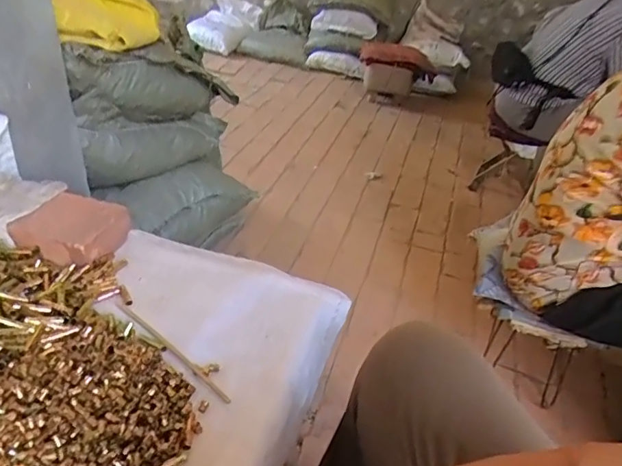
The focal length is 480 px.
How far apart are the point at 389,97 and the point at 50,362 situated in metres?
2.211

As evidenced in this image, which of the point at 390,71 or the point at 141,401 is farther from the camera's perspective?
the point at 390,71

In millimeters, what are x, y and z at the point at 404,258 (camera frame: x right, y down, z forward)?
(304, 81, 1567)

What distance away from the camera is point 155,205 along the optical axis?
1.124 meters

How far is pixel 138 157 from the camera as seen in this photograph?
1.092m

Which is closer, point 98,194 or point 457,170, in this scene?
point 98,194

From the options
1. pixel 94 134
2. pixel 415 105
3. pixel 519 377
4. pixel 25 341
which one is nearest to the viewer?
pixel 25 341

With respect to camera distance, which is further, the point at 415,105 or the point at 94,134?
the point at 415,105

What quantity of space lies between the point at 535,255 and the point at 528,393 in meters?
0.416

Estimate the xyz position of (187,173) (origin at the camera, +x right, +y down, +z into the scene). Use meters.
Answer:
(-0.310, -0.148, 1.208)

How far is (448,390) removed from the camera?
55.4 cm

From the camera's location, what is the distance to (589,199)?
35.18 inches

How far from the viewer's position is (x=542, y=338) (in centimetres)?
115.0

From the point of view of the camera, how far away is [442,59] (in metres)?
2.207

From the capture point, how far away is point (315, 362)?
61.0cm

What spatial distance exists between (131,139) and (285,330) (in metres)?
0.664

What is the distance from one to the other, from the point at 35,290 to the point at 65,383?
0.179 meters

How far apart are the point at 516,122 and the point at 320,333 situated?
138.9cm

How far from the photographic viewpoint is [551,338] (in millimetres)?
1090

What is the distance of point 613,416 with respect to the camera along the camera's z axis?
1185 millimetres

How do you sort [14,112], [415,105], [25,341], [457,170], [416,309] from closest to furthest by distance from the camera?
[25,341] → [14,112] → [416,309] → [457,170] → [415,105]

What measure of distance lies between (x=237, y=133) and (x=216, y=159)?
654 millimetres

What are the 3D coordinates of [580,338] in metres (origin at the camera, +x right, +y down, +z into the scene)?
(0.590, 0.232, 1.055)
